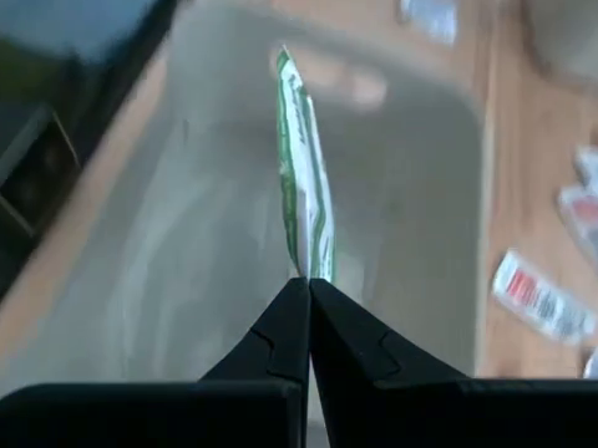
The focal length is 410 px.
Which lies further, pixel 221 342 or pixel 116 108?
pixel 116 108

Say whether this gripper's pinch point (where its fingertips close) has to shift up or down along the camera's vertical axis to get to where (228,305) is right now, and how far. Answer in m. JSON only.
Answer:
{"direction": "down", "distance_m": 0.022}

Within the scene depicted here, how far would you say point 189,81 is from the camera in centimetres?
21.8

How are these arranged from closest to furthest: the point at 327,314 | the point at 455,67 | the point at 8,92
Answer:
the point at 327,314 → the point at 8,92 → the point at 455,67

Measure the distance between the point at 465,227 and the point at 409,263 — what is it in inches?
1.96

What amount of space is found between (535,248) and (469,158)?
0.072 meters

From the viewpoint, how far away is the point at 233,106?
0.223 metres

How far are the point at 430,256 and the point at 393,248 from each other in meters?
0.024

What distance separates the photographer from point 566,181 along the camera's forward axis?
29.9cm

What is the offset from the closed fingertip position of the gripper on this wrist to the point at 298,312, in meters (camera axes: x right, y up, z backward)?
(-0.004, 0.000, 0.027)

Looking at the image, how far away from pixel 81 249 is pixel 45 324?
3.7 centimetres

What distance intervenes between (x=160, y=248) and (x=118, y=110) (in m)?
0.088

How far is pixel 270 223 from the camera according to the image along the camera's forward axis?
0.221 m

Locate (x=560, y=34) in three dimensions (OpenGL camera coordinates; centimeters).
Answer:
(20.2, 14.7, -32.3)

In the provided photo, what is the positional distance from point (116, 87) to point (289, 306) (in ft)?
0.666

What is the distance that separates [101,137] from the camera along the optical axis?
0.704 feet

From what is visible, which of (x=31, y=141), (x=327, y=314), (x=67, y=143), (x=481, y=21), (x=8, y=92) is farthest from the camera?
(x=481, y=21)

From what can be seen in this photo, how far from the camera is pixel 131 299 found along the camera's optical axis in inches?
7.32

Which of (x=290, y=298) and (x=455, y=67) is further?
(x=455, y=67)

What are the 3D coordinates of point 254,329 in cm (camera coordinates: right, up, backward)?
(-0.8, -2.0, -7.5)

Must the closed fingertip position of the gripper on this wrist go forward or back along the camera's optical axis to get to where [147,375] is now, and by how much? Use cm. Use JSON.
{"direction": "forward", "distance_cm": 6.6}

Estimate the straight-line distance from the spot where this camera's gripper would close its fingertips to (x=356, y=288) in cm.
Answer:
11.6

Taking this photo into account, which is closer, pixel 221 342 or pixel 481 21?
pixel 221 342

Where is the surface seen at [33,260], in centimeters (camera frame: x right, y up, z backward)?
(-12.5, -1.7, -18.1)

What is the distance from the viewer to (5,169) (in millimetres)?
150

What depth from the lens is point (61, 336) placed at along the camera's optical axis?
6.75 inches

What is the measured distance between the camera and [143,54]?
24.4 cm
